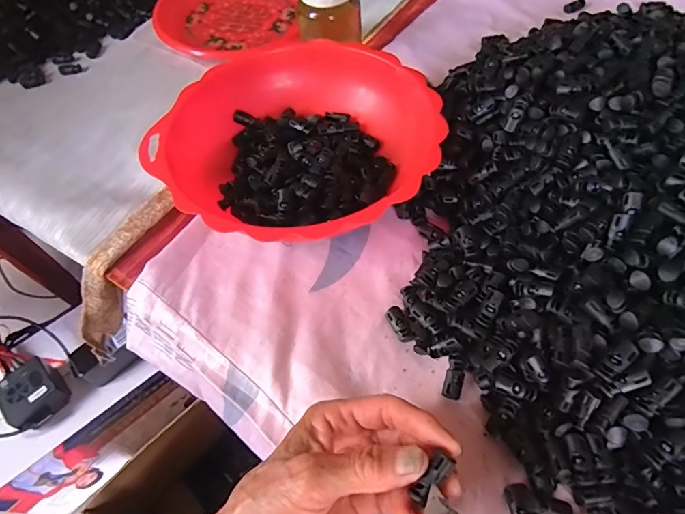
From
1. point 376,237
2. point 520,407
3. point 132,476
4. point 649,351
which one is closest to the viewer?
point 649,351

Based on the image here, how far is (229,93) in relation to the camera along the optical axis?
0.434 meters

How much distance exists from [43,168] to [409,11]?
50.9 centimetres

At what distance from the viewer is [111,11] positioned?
597mm

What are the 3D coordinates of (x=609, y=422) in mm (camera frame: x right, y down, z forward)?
(159, 98, 264)

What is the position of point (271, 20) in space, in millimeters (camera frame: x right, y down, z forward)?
(-99, -329, 592)

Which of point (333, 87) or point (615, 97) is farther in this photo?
point (333, 87)

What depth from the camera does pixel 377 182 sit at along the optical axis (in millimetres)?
397

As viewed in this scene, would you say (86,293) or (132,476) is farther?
(132,476)

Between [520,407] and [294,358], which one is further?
[294,358]

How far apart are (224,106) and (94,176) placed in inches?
6.29

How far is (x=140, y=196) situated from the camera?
432mm

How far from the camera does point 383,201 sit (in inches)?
12.89

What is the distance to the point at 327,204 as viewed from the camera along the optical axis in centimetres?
37.5

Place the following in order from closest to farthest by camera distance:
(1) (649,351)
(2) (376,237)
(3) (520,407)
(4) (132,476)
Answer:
(1) (649,351), (3) (520,407), (2) (376,237), (4) (132,476)

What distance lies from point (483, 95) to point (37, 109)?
523 millimetres

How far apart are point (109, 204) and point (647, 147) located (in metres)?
0.469

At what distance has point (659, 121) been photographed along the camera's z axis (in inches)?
12.63

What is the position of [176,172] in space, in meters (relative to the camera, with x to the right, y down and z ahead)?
(-0.144, -0.073, 0.370)

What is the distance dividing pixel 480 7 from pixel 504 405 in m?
0.531

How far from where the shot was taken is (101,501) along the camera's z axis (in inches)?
22.75

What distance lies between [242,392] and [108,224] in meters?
0.217

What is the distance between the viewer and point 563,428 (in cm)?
27.2
